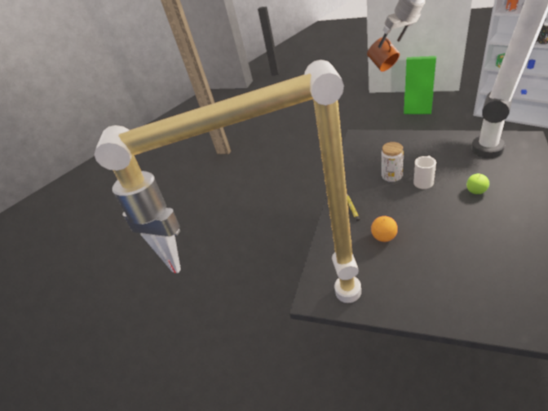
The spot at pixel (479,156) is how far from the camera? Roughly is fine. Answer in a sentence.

The depth of the spot at pixel (479,156) is 1.3 m.

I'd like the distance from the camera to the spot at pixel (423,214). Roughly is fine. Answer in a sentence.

From the lens, the spot at pixel (423,214) is about 1.1 m away.

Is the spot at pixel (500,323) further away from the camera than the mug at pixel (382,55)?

no

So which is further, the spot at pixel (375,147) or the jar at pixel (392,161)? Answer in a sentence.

Between the spot at pixel (375,147) and the jar at pixel (392,161), the greater distance from the camera belongs to the spot at pixel (375,147).

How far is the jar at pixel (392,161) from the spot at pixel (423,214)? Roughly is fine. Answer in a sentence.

A straight line from the jar at pixel (392,161) to the spot at pixel (423,214) would be 0.2 m long.

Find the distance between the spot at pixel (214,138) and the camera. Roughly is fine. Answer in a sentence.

The distance from the camera to the spot at pixel (214,138) comes out to 2.9 m.

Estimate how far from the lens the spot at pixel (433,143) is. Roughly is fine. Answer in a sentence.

Looking through the camera, the spot at pixel (433,143) is about 1.4 m away.

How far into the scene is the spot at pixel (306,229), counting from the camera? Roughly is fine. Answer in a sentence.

The estimated depth of the spot at pixel (306,229) from the camera is 2.1 m.

